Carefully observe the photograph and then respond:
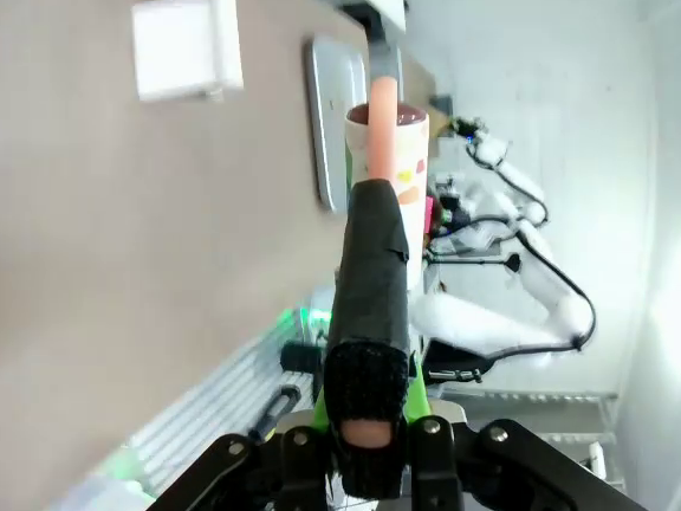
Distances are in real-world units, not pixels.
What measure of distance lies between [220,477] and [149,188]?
15.52 inches

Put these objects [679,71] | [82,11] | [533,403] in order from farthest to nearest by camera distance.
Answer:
[533,403] > [679,71] > [82,11]

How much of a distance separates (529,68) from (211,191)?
380.1cm

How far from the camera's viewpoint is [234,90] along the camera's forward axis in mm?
554

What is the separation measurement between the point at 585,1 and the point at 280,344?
4000mm

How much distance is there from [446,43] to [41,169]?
4.027 m

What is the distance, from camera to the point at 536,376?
13.607 ft

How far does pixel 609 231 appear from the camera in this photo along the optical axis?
11.352ft

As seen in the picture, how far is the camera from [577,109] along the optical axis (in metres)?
3.319

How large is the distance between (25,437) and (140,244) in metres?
0.225

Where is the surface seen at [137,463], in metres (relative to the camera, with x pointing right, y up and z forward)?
(-0.314, -0.316, 0.553)

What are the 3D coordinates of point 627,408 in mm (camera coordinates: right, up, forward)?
(2943, -1536, 3484)

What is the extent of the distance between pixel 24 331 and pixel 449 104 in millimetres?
2924

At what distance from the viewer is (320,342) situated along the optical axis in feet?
3.614

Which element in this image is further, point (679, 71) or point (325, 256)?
point (679, 71)

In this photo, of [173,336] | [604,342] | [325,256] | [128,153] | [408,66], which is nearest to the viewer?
[128,153]

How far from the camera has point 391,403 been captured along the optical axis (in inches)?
3.91

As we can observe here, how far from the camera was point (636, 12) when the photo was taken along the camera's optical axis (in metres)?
2.767

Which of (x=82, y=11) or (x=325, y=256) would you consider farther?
(x=325, y=256)

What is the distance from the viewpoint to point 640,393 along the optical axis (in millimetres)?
3221

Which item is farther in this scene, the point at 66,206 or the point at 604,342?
the point at 604,342

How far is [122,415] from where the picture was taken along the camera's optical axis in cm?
38.2

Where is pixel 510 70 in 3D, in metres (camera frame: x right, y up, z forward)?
(1.548, 1.710, 3.464)
